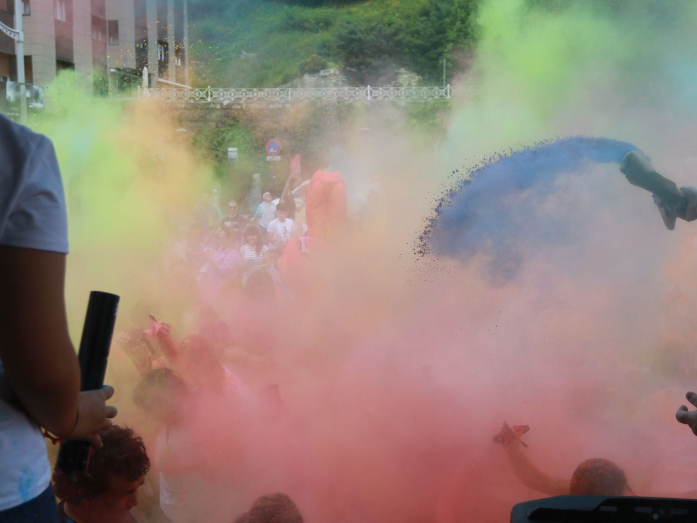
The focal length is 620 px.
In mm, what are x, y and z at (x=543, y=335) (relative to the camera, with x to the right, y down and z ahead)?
(883, 336, 2818)

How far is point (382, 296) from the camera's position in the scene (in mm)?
3445

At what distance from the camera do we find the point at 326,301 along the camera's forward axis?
3.64 meters

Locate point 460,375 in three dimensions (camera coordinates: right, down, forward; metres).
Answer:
(0.51, 0.52, 2.83)

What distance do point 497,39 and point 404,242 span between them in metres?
1.51

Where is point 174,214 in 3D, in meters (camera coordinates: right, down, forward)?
(-1.24, -0.33, 4.48)

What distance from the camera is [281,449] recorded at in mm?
2557

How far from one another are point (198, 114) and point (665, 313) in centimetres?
401

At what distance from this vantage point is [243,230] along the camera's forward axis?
17.7ft

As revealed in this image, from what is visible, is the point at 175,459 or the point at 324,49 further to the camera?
the point at 324,49

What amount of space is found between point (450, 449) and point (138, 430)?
4.22 ft

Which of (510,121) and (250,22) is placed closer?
(510,121)

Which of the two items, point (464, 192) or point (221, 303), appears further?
point (221, 303)

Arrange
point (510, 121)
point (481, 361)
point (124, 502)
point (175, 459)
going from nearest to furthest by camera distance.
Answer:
point (124, 502) → point (175, 459) → point (481, 361) → point (510, 121)

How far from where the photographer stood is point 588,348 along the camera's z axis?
2.78 metres

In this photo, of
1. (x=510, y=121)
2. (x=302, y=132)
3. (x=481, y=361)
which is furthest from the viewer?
(x=302, y=132)

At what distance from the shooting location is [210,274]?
4.35 m

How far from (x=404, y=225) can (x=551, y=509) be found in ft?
9.57

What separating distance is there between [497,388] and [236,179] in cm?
412

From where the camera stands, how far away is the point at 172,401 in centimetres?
245

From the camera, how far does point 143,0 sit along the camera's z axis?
443cm

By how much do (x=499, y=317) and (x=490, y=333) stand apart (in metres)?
0.08

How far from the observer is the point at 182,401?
2497mm
